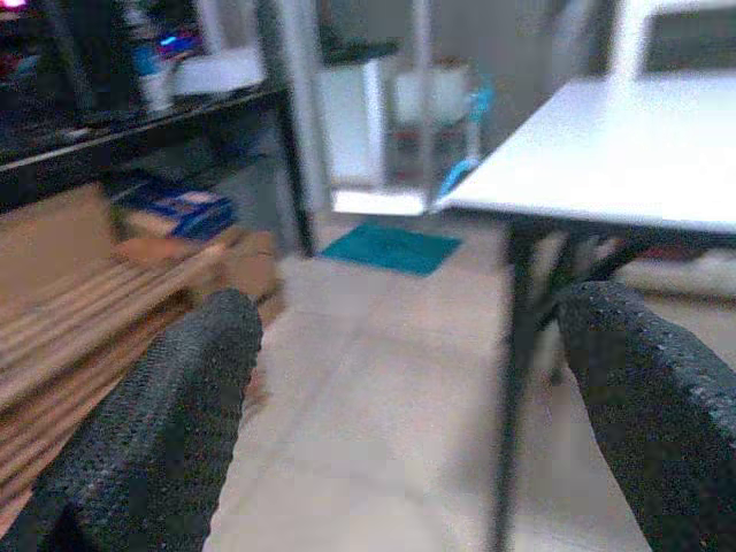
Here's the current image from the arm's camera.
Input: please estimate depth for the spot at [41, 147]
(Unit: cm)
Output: Approx. 88.2 cm.
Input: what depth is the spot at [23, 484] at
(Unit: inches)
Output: Approx. 28.0 in.
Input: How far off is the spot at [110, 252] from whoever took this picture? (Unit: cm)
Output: Approx. 93.7 cm.
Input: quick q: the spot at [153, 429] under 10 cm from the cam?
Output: Yep.
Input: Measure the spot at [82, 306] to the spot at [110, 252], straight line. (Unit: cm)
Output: Approx. 17.2 cm.
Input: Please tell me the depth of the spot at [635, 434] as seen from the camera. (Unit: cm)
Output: Approx. 7.5 cm.
